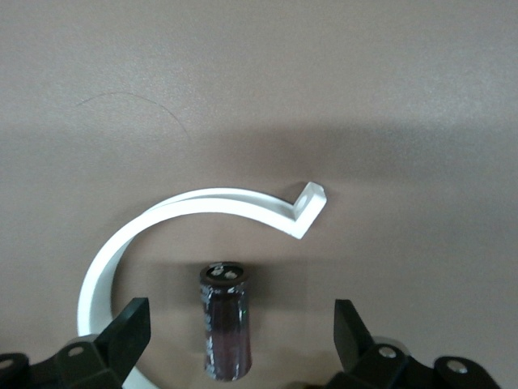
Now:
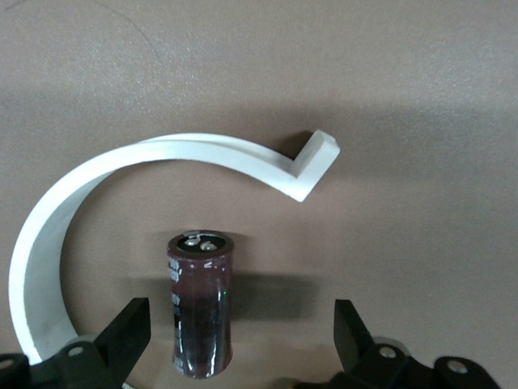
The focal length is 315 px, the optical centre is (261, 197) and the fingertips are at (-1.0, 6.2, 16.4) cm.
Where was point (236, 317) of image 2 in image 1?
[254, 331]
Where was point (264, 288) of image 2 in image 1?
[276, 307]
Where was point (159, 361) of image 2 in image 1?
[191, 370]
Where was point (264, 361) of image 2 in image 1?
[279, 368]
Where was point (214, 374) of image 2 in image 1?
[238, 378]
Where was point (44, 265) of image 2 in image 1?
[101, 296]
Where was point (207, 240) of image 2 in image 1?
[229, 270]
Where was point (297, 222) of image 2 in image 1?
[299, 252]
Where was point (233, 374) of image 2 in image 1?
[254, 378]
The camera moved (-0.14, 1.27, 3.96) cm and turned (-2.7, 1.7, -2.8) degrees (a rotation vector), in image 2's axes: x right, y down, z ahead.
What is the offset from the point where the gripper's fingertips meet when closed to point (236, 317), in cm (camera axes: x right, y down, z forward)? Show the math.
In image 1: (254, 331)
Lens distortion: small
Without the rotation = (254, 331) rotated by (2.7, -1.7, 2.8) degrees = (239, 313)
Disparity in y = 313 - 317 = -4 px, too small to triangulate
Depth ≈ 16.5 cm
Right of the camera = (x - centre x) * depth / focal length = (236 - 261) * 16.5 / 315 = -1.3 cm
Down from the camera = (y - centre y) * depth / focal length = (317 - 197) * 16.5 / 315 = 6.3 cm
From the fingertips = (right, down, depth) - fingertips = (-1.3, 6.3, 16.5) - (-1.0, 6.2, 16.4) = (-0.3, 0.1, 0.1) cm
Between the fingers? yes
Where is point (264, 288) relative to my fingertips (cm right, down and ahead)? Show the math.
In image 1: (276, 307)
Lens distortion: small
Without the rotation = (276, 307) rotated by (2.7, -1.7, 2.8) degrees = (262, 291)
Disparity in y = 291 - 288 = 3 px, too small to triangulate
Depth ≈ 16.1 cm
Right of the camera = (x - centre x) * depth / focal length = (264 - 261) * 16.1 / 315 = 0.2 cm
Down from the camera = (y - centre y) * depth / focal length = (288 - 197) * 16.1 / 315 = 4.7 cm
From the fingertips = (right, down, depth) - fingertips = (0.2, 4.7, 16.1) - (-1.0, 6.2, 16.4) = (1.2, -1.5, -0.3) cm
Between the fingers? maybe
